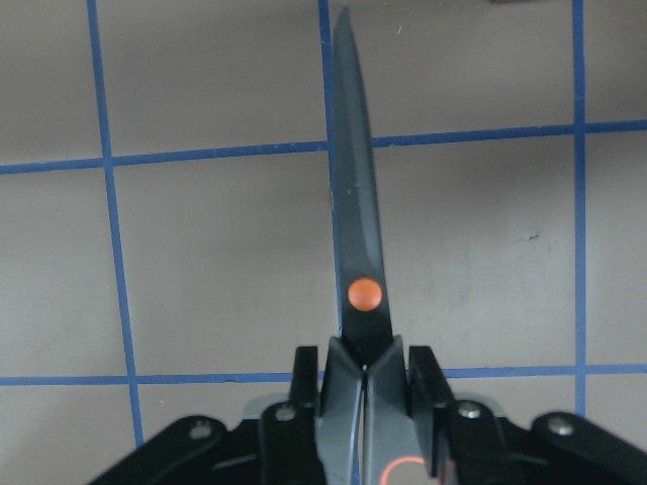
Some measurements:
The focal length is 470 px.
Measured from the camera, is the spot at 402,324 farther than the scissors near 356,221? Return JSON.

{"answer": true}

Give the 3D distance separating the scissors near 356,221 and the spot at 557,311. Report lengths in centimeters. Return JSON.

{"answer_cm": 40.0}

Give me the depth of the spot at 490,361. Report lengths in centimeters. Return JSON.

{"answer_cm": 47.6}

Estimate the camera's range to the spot at 234,202. Report lengths in centimeters. Return JSON.

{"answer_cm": 49.0}

depth from camera for the spot at 509,190
Report lengths in centimeters. Return JSON.

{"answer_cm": 46.3}

